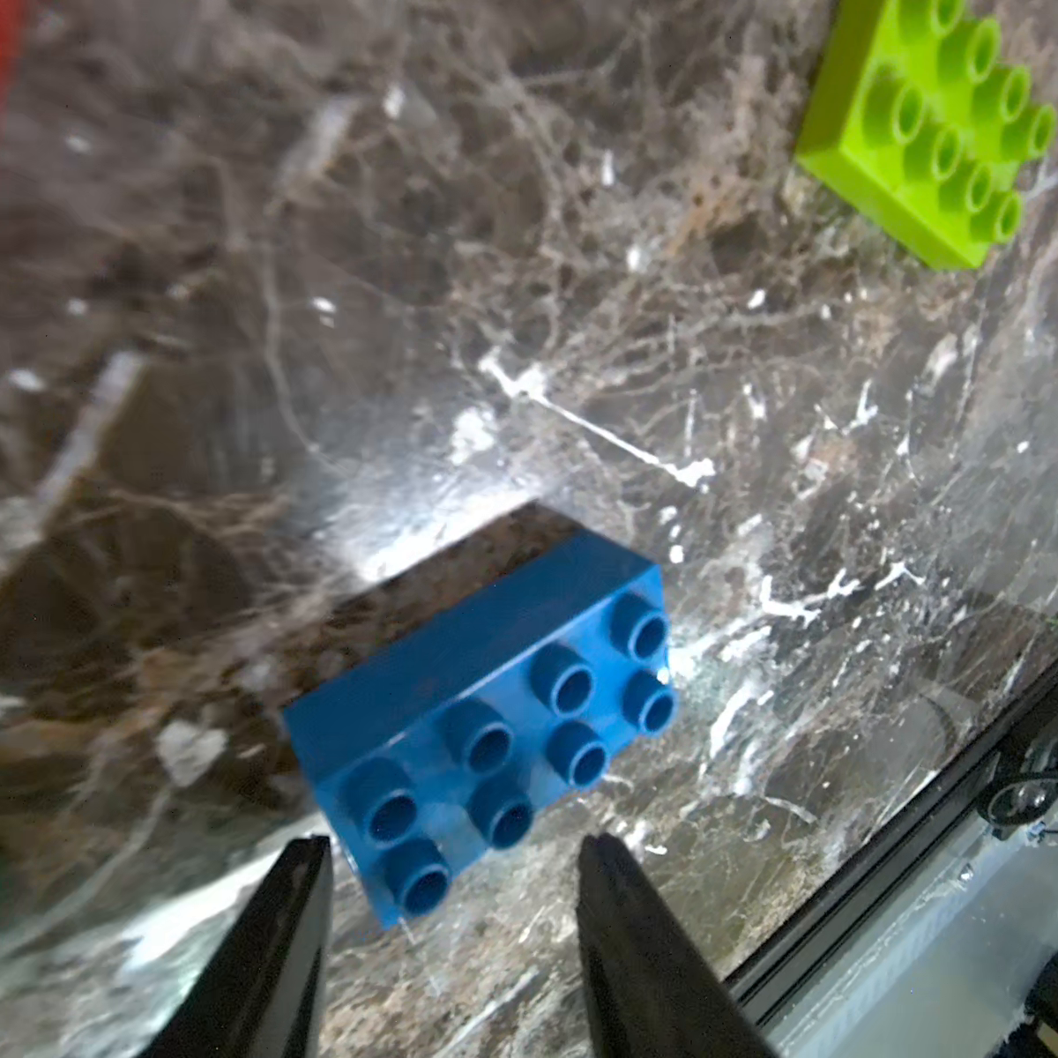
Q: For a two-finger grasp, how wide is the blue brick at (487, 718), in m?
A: Approx. 0.035 m.
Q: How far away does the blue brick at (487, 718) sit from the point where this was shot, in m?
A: Approx. 0.089 m.
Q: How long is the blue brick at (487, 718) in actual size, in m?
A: Approx. 0.063 m.
